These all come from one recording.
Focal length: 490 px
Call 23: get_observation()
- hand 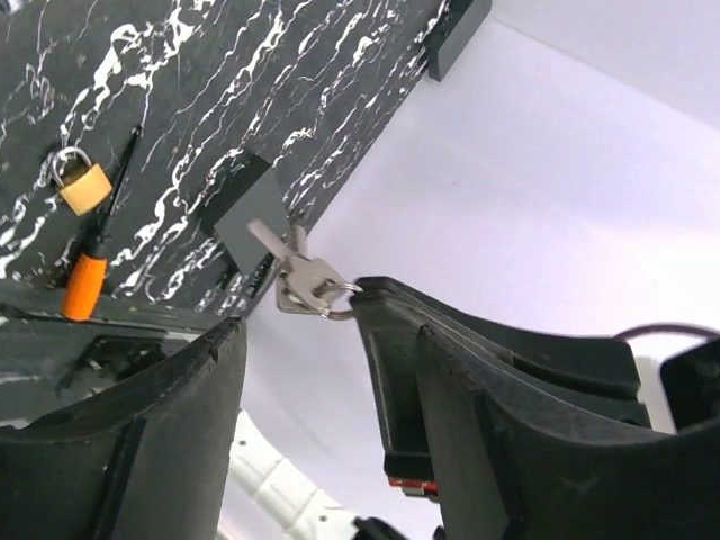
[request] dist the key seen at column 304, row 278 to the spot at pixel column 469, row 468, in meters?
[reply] 0.098 metres
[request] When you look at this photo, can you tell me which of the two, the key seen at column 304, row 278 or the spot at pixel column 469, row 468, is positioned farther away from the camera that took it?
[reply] the key seen at column 304, row 278
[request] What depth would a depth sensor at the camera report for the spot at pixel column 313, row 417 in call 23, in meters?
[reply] 0.839 metres
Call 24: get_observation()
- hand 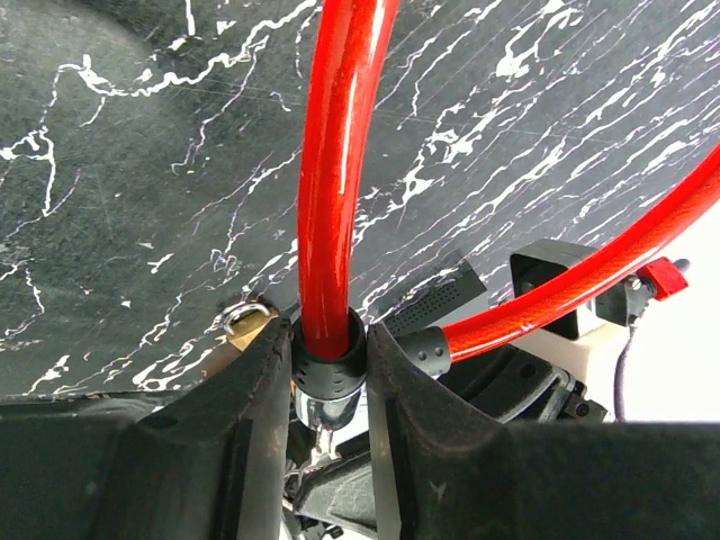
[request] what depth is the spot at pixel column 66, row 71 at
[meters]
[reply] 0.138 metres
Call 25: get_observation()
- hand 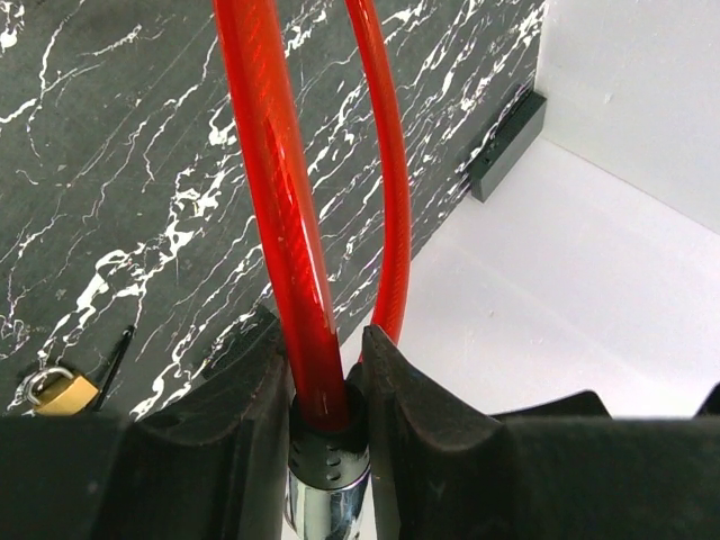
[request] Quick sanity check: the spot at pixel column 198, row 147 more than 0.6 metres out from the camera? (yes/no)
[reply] no
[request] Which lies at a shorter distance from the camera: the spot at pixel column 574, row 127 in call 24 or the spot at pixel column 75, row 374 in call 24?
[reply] the spot at pixel column 75, row 374 in call 24
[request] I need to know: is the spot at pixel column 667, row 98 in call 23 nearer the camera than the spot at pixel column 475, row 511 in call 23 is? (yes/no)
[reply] no
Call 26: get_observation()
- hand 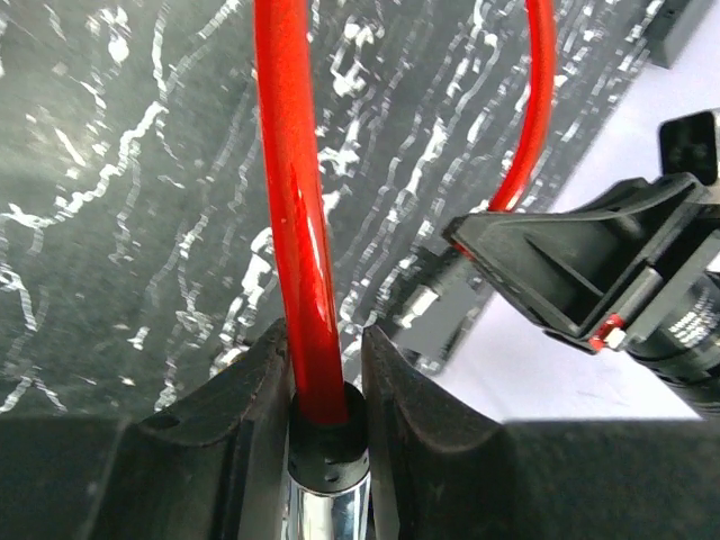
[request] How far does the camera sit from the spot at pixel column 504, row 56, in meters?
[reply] 0.404 metres
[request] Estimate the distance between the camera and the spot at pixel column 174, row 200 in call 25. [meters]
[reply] 0.323 metres
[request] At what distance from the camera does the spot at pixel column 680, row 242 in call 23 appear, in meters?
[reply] 0.785 metres
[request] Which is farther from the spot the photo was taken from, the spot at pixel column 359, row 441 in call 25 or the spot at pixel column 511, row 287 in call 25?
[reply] the spot at pixel column 511, row 287 in call 25
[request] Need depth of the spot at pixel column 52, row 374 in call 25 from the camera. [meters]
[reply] 0.328 metres
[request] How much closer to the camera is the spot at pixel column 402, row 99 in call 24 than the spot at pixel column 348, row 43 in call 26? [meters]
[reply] 0.053 metres
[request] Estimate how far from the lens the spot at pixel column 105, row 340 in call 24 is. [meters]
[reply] 0.267 metres
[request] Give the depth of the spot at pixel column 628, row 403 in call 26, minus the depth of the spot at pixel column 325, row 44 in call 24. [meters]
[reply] 0.609 metres
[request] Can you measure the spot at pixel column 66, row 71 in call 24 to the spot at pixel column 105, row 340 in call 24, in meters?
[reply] 0.172 metres
